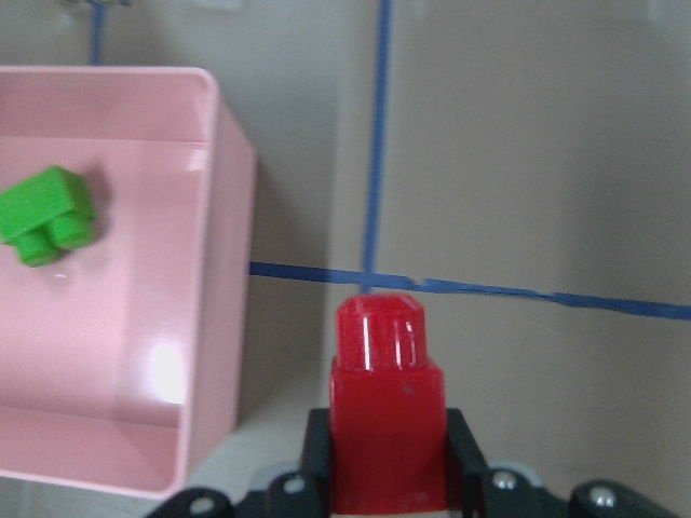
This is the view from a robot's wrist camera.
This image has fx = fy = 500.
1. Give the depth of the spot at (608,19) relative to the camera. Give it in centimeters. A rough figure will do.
37 centimeters
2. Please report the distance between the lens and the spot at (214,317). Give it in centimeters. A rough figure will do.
31 centimeters
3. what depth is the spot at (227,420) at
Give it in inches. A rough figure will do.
14 inches
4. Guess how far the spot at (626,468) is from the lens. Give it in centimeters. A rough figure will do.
33 centimeters
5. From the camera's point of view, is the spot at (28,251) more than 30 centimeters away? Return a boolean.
True
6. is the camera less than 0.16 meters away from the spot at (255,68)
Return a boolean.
False
